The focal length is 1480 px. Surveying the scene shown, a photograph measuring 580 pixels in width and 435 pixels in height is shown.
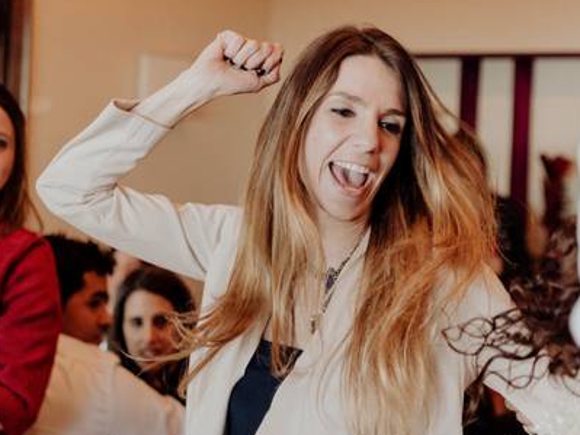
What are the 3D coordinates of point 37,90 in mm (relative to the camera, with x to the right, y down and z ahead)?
(-1011, -508, 6029)

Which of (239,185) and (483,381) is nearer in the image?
(483,381)

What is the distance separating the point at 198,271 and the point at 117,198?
7.5 inches

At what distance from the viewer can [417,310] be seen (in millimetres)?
2211

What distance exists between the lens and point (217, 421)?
2279 millimetres

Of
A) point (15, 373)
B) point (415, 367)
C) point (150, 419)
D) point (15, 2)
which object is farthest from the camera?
point (15, 2)

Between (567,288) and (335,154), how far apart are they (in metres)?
0.86

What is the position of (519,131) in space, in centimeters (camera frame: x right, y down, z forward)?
(95, -35, 608)

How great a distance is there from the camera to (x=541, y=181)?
19.7ft

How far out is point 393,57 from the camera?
7.89ft

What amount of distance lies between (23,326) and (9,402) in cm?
15

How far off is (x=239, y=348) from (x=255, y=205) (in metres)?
0.26

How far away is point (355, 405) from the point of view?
84.5 inches

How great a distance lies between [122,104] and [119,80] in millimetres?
3867

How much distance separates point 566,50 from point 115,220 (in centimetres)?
370

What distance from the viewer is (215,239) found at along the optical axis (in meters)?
2.52

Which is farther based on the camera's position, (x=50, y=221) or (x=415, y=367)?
(x=50, y=221)

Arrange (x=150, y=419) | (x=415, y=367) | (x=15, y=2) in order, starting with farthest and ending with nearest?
(x=15, y=2)
(x=150, y=419)
(x=415, y=367)

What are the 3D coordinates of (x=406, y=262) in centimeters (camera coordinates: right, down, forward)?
(18, 7, 231)

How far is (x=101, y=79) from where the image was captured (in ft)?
20.6

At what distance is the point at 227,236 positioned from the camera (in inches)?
98.0

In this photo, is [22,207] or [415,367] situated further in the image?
[22,207]

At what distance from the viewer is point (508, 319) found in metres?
1.97
